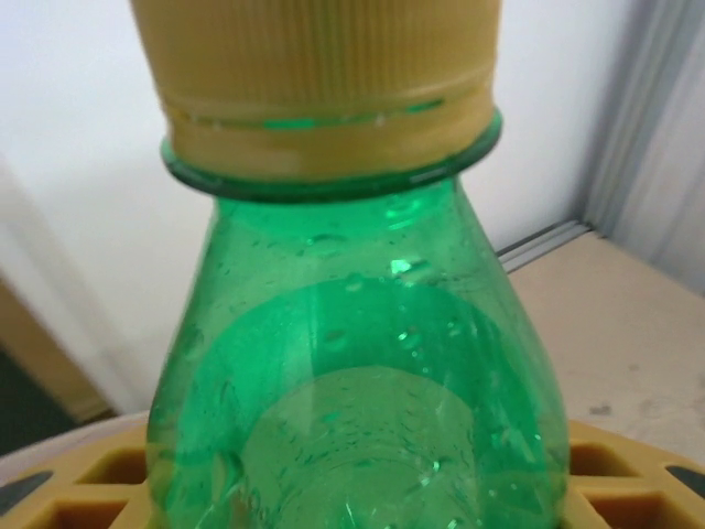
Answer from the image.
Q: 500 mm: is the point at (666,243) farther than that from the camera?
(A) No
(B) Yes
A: B
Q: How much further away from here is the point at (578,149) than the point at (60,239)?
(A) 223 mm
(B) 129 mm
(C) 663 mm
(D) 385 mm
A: D
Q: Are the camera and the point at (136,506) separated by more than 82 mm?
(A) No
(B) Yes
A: A
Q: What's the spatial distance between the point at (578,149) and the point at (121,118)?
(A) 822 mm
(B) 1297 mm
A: A
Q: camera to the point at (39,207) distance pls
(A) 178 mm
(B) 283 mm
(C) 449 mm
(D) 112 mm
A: C
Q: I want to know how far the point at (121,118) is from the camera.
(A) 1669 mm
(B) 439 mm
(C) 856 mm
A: B
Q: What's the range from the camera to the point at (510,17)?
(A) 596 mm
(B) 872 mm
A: A
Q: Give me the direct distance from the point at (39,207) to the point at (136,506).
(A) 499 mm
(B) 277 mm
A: A
